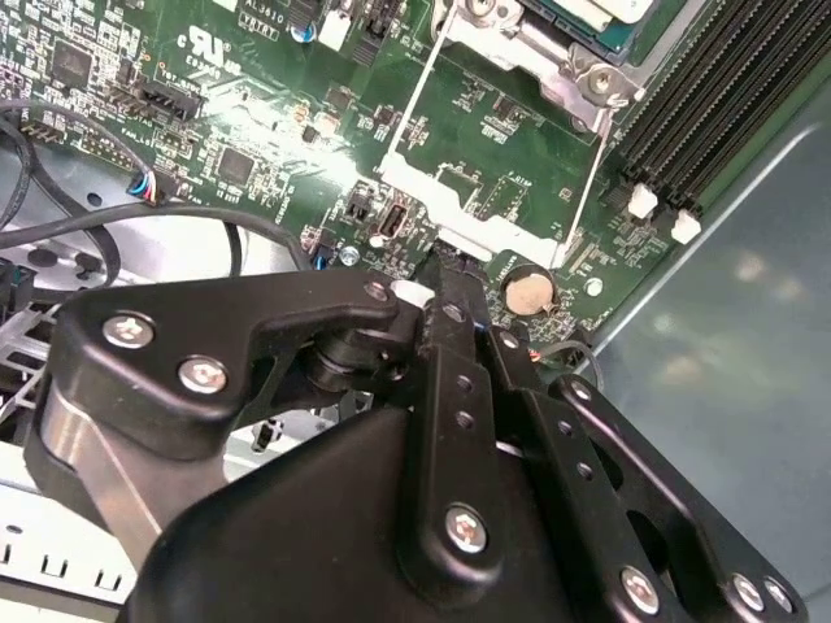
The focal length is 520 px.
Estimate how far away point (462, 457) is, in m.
0.07
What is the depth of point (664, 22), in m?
0.16
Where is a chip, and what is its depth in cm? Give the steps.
Position in the image: (70, 61)
Edge pixels: (66, 86), (75, 47)
Span in the image = √((75 − 66)² + (86 − 47)²) = 40 px
Actual span ≈ 1.3 cm
Distance from the camera = focal length × actual span ÷ span in the image = 520 × 1.3 ÷ 40 = 16.9 cm
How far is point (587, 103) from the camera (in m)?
0.17
